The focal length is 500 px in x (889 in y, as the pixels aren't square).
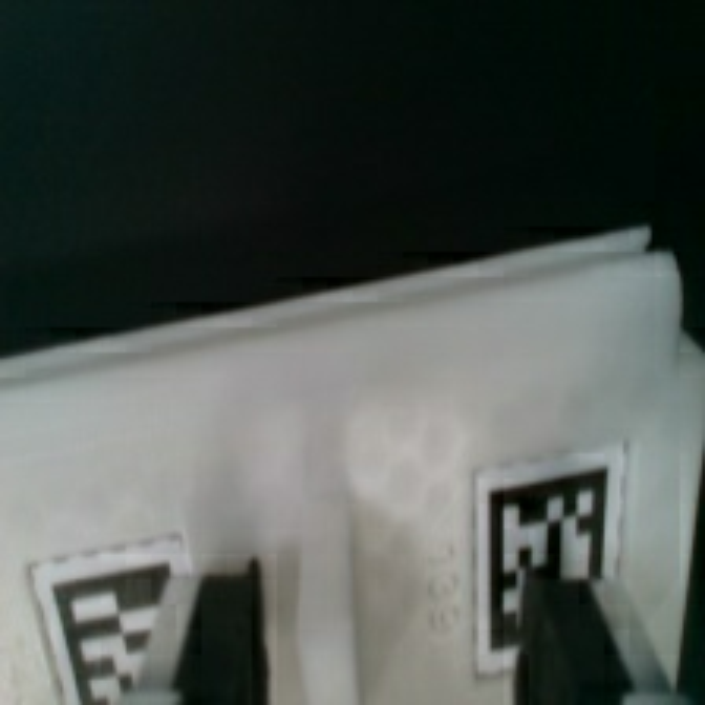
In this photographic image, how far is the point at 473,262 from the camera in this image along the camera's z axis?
0.084 metres

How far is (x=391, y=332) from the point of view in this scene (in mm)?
78

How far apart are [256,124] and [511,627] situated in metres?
0.067

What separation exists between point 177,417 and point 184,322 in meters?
0.011

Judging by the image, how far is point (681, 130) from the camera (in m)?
0.086

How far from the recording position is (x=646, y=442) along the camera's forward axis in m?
0.084

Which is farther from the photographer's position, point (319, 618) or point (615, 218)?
point (615, 218)

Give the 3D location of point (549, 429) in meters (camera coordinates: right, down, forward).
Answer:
(0.032, 0.008, 0.082)

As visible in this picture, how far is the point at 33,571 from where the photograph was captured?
0.084 metres

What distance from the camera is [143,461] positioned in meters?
0.080

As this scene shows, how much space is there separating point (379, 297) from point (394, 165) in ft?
0.043

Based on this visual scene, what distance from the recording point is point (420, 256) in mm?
88

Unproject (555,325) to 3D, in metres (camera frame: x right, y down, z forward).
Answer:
(0.031, -0.002, 0.078)

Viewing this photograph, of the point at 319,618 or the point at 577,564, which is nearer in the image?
the point at 319,618

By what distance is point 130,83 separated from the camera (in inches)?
3.12

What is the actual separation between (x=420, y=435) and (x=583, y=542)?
3.2 cm

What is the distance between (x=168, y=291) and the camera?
87 millimetres

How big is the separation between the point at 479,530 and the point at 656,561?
0.108ft

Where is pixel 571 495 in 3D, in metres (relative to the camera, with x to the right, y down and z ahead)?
(0.036, 0.014, 0.085)
